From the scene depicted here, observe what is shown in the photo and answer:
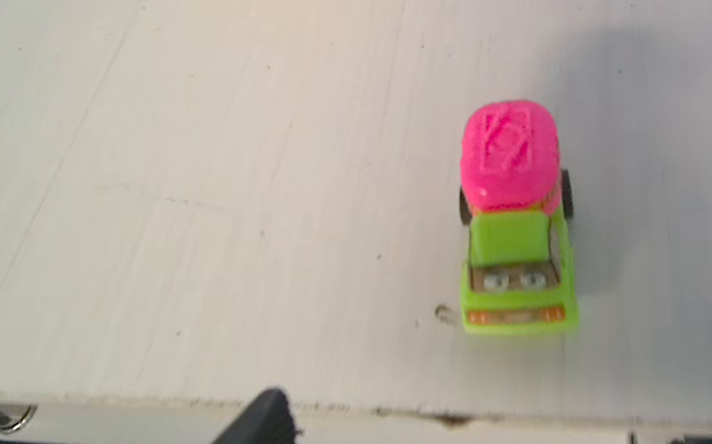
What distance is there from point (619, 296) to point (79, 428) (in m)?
0.476

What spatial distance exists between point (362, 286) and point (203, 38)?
11.6 cm

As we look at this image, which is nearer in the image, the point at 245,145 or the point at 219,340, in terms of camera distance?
the point at 219,340

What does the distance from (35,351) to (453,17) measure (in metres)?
0.154

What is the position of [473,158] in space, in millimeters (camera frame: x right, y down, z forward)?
(29, -15, 146)

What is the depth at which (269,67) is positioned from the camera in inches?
8.67

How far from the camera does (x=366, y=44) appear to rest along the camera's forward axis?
211 mm

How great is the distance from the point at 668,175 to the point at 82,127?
19.9cm

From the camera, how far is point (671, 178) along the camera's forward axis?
0.155 meters

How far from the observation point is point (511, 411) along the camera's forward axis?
0.154 metres

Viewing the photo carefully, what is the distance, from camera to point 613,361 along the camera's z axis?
0.147 m

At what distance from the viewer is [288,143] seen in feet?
0.674

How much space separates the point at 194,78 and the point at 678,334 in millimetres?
179

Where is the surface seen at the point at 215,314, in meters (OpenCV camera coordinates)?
(-0.036, 0.022, 0.192)

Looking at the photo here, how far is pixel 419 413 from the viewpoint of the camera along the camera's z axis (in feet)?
0.534

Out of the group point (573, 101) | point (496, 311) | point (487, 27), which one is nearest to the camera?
point (496, 311)

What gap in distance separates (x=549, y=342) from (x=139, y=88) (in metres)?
0.167

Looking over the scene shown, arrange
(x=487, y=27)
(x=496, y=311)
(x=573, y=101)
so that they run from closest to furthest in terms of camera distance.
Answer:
(x=496, y=311), (x=573, y=101), (x=487, y=27)

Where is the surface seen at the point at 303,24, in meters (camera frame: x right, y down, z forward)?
(-0.019, -0.069, 0.223)

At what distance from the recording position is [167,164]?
0.716 feet

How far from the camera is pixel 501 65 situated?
0.188 m

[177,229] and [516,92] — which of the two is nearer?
[516,92]
